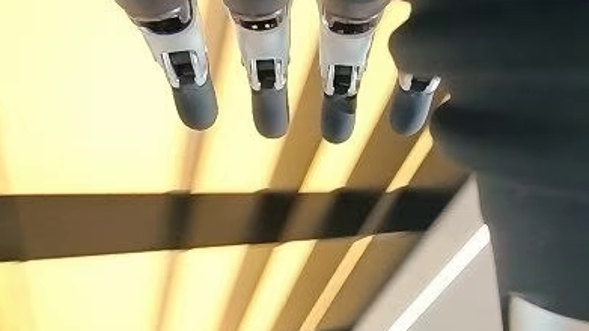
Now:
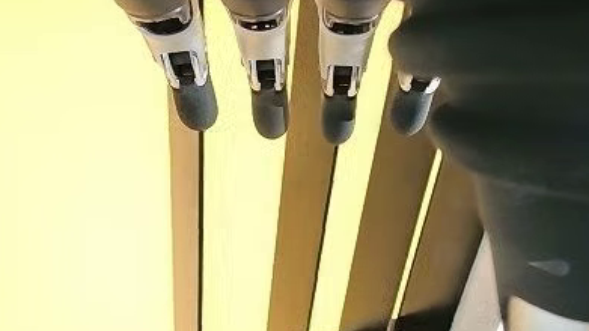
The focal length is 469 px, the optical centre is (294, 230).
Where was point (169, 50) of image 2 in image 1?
on the gripper
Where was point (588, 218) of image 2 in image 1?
on the gripper
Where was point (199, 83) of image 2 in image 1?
on the gripper
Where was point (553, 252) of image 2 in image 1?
on the gripper
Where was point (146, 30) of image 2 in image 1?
on the gripper
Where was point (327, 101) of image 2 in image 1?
on the gripper
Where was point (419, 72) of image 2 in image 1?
on the gripper
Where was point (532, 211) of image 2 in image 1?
on the gripper
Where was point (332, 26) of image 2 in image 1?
on the gripper
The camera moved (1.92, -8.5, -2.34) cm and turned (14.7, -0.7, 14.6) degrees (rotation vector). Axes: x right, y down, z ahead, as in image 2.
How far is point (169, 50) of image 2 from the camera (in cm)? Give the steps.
Match in image 1: it moves with the camera, so can't triangulate
Depth by eye ~ 13.7 cm
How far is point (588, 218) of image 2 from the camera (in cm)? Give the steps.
Match in image 1: it moves with the camera, so can't triangulate
Depth by eye ~ 6.0 cm
